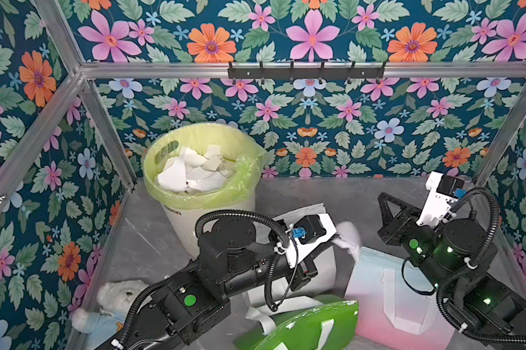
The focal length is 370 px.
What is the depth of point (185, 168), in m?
0.874
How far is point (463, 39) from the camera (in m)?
0.907
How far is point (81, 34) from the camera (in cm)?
89.4
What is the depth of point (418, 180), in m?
1.238
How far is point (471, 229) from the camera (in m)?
0.505
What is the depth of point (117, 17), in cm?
86.1
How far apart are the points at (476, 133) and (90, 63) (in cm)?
112.3
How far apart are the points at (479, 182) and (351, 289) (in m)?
0.734
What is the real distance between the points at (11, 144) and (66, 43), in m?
0.298
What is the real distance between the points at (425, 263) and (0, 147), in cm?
82.6
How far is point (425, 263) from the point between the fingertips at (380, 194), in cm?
16.3
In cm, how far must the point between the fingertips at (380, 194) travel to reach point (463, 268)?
23.0
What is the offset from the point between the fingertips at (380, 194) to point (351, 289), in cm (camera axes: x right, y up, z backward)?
-3.2, -20.2, -11.8
